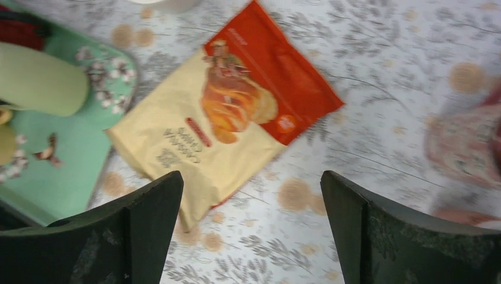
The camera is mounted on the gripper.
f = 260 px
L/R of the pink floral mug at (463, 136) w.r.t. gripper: Right
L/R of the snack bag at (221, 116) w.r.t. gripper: Left
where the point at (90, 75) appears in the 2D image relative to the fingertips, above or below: Above
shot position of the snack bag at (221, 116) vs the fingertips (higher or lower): Higher
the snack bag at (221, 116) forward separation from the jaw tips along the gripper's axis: 173 millimeters
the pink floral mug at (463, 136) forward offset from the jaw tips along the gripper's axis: 85 millimeters
